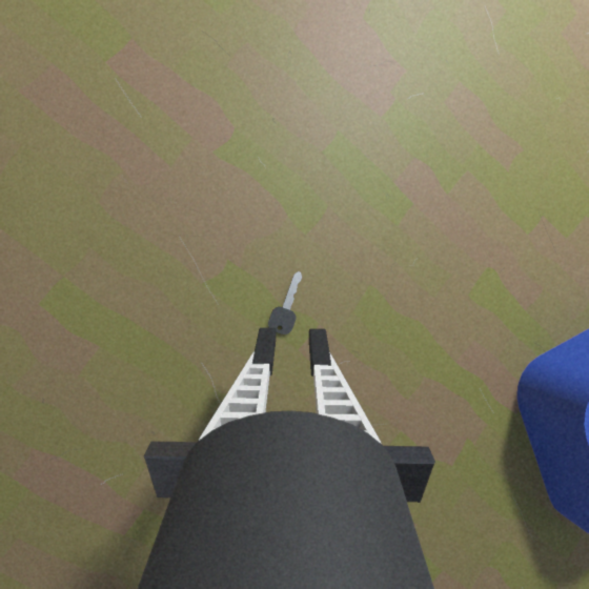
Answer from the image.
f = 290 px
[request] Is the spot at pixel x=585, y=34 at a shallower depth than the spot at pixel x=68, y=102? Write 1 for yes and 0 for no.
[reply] 0
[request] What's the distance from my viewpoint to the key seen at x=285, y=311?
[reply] Approximately 218 millimetres.
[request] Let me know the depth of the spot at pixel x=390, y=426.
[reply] Somewhere near 242 millimetres.
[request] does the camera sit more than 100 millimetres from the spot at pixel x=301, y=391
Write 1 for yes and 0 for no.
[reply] 1
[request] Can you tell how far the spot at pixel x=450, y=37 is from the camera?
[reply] The camera is 236 millimetres from the spot at pixel x=450, y=37.
